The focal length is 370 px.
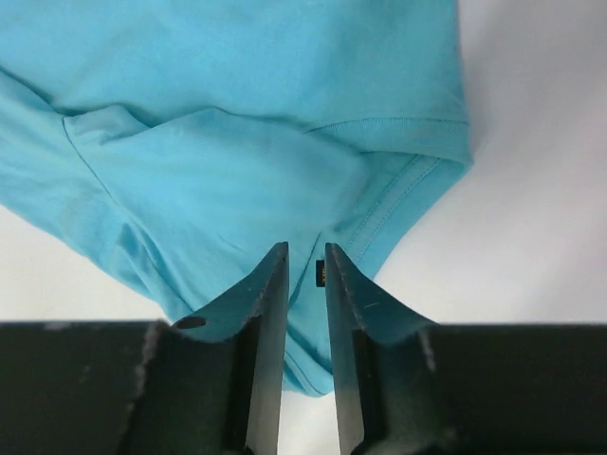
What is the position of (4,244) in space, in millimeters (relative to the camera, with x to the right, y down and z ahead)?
(-283, 13, 342)

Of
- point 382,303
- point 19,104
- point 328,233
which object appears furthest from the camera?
point 19,104

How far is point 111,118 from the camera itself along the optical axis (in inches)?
9.33

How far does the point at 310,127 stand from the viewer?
0.641 feet

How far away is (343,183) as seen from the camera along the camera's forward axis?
0.656ft

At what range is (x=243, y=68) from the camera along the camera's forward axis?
196 mm

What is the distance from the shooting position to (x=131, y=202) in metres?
0.257

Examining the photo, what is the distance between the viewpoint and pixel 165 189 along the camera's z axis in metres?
0.243

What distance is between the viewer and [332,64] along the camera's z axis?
0.179 metres

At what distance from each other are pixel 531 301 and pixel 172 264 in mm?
224

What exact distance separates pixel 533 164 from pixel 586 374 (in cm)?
15.9

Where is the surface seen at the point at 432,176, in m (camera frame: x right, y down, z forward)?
(0.061, -0.026, 0.183)

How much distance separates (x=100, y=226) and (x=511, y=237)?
0.276m

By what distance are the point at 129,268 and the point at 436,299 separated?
0.226 metres

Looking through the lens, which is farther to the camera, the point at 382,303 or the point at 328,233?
the point at 328,233

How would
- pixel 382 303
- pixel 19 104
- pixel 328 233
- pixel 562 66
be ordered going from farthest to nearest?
pixel 19 104 > pixel 328 233 > pixel 562 66 > pixel 382 303

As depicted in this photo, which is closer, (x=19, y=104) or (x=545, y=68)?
(x=545, y=68)

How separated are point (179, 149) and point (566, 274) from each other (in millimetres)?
221

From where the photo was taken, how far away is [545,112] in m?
0.156

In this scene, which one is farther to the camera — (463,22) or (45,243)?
(45,243)

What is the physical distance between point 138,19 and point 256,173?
0.357 ft

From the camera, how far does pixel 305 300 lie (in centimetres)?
23.6

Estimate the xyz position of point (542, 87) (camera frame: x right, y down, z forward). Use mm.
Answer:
(98, -59, 154)
